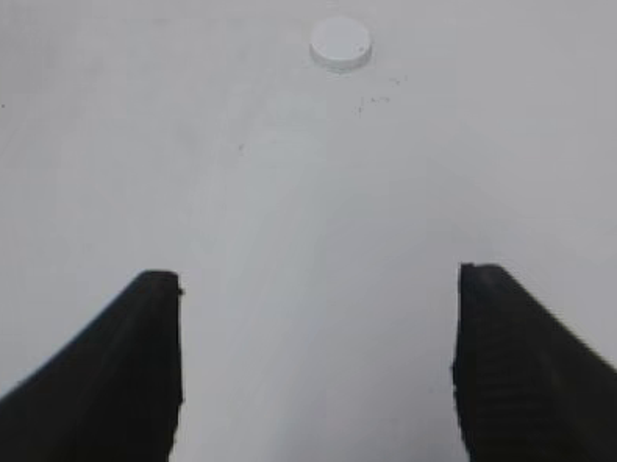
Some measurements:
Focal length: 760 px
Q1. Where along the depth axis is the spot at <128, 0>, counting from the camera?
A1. 19.6 inches

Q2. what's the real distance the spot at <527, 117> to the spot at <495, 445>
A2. 14.6 inches

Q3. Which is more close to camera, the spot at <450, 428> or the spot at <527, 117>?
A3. The spot at <450, 428>

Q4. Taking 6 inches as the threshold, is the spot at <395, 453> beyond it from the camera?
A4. Yes

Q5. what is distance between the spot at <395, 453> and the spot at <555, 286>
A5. 4.7 inches

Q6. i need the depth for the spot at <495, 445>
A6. 4.1 inches

